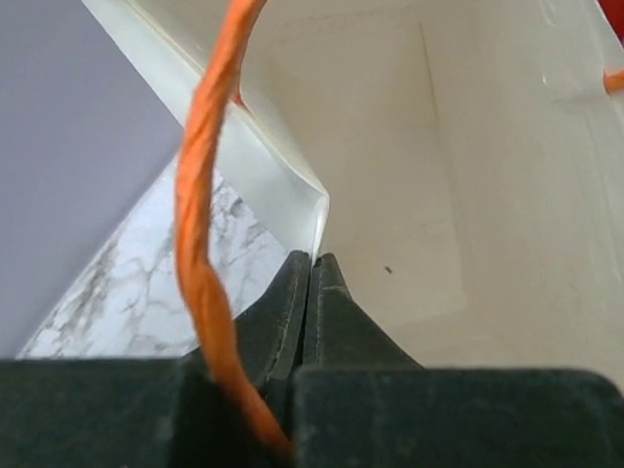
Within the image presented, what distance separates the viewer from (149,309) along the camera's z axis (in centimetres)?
68.7

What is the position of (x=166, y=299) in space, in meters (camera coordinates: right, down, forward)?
(-0.175, 0.079, 0.685)

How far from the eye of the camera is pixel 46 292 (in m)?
0.716

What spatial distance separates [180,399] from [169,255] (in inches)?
27.11

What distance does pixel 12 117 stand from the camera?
56.6 cm

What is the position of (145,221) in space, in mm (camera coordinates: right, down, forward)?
(-217, -17, 737)

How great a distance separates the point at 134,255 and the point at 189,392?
2.347ft

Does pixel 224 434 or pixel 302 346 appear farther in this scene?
pixel 302 346

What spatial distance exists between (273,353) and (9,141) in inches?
23.26

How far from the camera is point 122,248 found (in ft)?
2.400

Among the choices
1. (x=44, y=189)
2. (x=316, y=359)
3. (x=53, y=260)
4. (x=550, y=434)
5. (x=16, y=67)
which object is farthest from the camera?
(x=53, y=260)

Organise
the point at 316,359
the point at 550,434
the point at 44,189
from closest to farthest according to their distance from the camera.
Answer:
the point at 550,434
the point at 316,359
the point at 44,189

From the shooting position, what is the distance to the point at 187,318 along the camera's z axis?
668 mm

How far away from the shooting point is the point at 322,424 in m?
0.033

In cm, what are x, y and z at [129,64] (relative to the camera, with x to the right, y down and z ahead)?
(-21.1, -19.7, 64.1)

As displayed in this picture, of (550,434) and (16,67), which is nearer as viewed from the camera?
(550,434)

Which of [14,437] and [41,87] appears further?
[41,87]

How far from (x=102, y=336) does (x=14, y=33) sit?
0.356 meters

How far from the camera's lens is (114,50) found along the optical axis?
2.030 feet

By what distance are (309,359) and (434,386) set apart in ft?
0.166

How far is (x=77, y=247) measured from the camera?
71.8 cm

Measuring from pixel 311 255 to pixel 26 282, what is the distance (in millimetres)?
641

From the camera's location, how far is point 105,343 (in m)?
0.686
